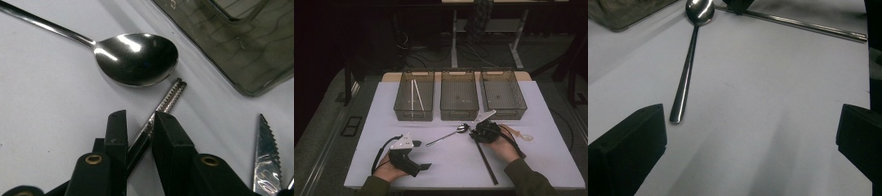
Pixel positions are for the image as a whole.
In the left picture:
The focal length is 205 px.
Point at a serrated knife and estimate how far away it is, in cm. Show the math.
Position in the image: (266, 155)
Opposite edges: (254, 157), (279, 157)
Size in pixels = 279 - 254 = 25 px
Real size: about 1.3 cm
Distance = focal length * real size / size in pixels = 205 * 1.3 / 25 = 10.7 cm
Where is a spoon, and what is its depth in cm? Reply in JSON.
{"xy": [136, 58], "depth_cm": 9.3}
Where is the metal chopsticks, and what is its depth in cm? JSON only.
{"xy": [164, 106], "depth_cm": 11.8}
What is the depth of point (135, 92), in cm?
12.1
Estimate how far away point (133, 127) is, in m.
0.103
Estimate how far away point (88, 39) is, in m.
0.131
